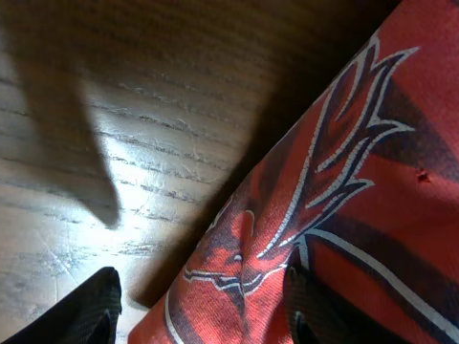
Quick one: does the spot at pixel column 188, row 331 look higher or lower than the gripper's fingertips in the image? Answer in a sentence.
In the image, the spot at pixel column 188, row 331 appears lower than the gripper's fingertips.
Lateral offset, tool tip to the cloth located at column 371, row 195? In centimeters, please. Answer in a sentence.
Measured left/right from the fingertips, the cloth located at column 371, row 195 sits 4.2 centimetres to the right.
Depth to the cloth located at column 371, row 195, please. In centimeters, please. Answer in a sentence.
The cloth located at column 371, row 195 appears at a camera distance of 7.6 centimetres.
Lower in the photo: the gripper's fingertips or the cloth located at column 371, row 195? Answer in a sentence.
In the photo, the gripper's fingertips appear lower than the cloth located at column 371, row 195.
